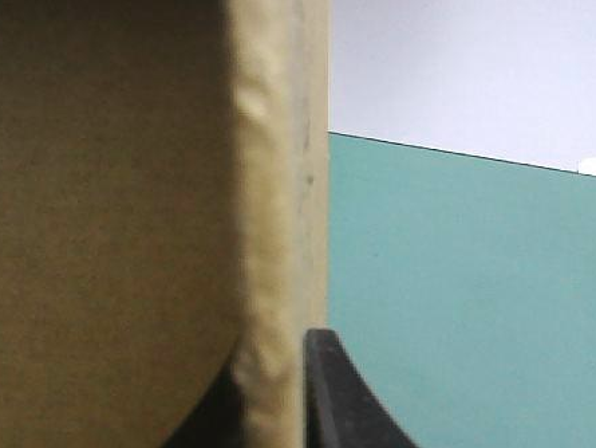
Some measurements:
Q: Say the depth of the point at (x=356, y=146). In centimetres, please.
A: Approx. 68.9 centimetres.
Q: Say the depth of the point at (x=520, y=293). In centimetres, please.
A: Approx. 59.1 centimetres.
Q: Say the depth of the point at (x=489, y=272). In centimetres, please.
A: Approx. 60.3 centimetres.
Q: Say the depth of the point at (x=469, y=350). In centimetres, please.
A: Approx. 56.0 centimetres.
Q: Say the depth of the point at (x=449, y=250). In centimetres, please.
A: Approx. 61.6 centimetres.
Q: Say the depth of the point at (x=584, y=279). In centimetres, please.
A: Approx. 59.9 centimetres.
